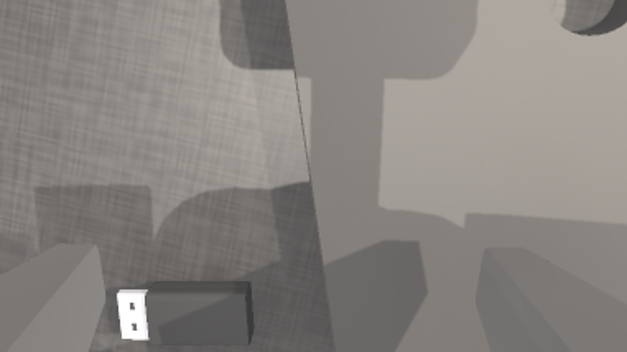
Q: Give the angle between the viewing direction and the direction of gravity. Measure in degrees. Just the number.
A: 15
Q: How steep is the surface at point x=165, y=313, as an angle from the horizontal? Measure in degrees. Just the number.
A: 0
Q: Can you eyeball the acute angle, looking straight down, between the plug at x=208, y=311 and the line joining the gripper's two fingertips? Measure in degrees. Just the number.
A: 3
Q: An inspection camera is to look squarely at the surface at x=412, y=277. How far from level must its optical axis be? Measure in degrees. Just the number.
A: 90
